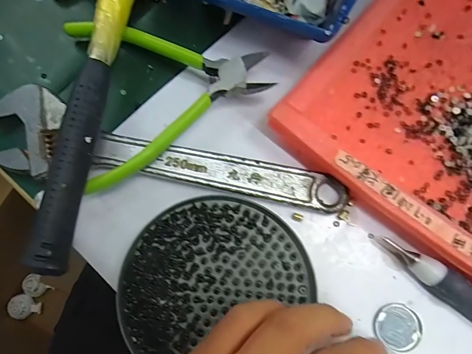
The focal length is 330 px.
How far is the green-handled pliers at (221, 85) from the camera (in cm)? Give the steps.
Opposite edges: (85, 192), (266, 53)
True size across the line of sight ≈ 15.6 cm
Size in the image = √((266 − 85)² + (192 − 53)²) = 228 px
Distance from the camera = focal length × true size ÷ size in the image = 330 × 15.6 ÷ 228 = 22.6 cm
